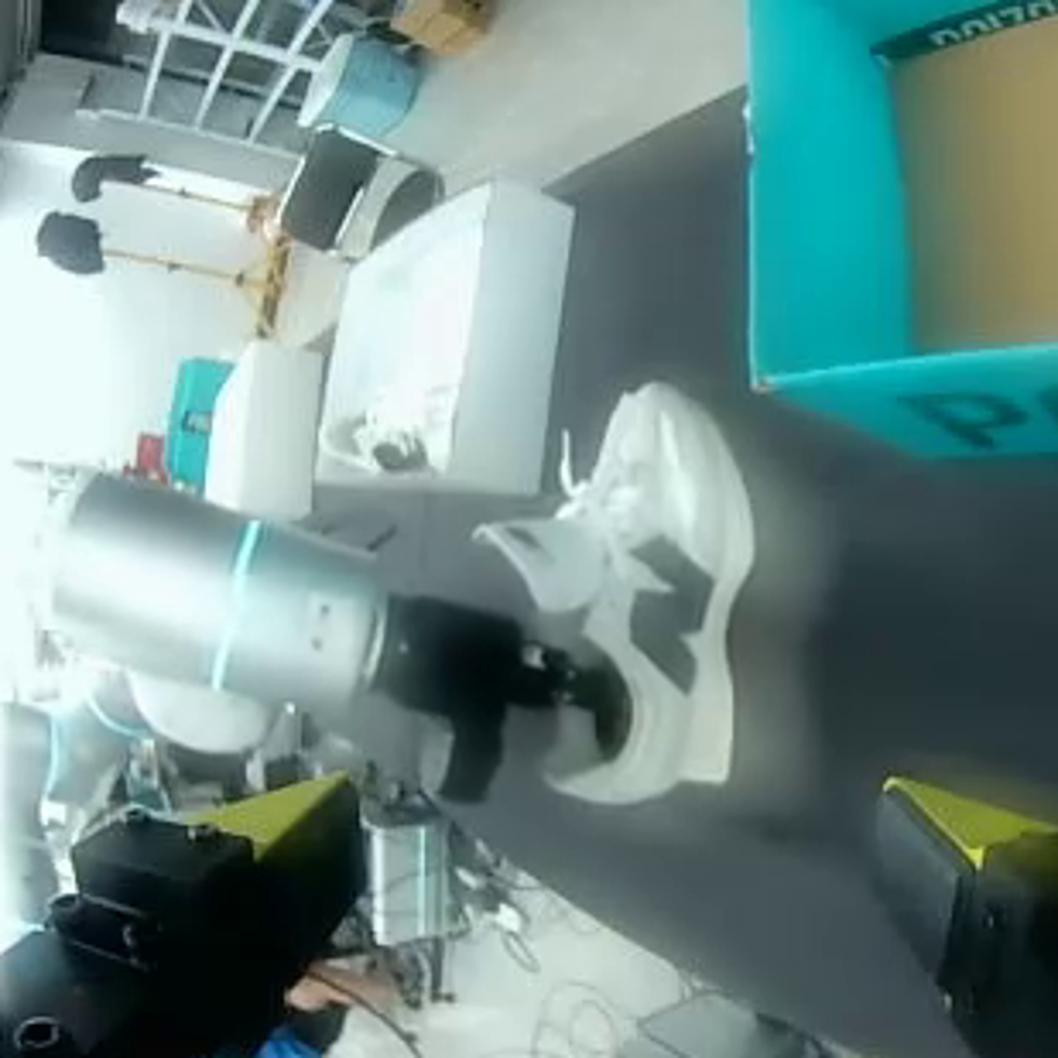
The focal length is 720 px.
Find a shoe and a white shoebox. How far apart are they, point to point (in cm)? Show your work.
Shoe: pixel (645, 552), depth ~ 45.4 cm
White shoebox: pixel (402, 357), depth ~ 75.6 cm
Gap across the image ~ 32.9 cm
Depth gap = 75.6 - 45.4 = 30.2 cm
Straight-line distance = sqrt(gap across the image**2 + depth gap**2) = sqrt(32.9**2 + 30.2**2) = 44.7 cm
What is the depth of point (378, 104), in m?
3.102
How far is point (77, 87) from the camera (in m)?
3.026
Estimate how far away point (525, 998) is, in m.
1.867
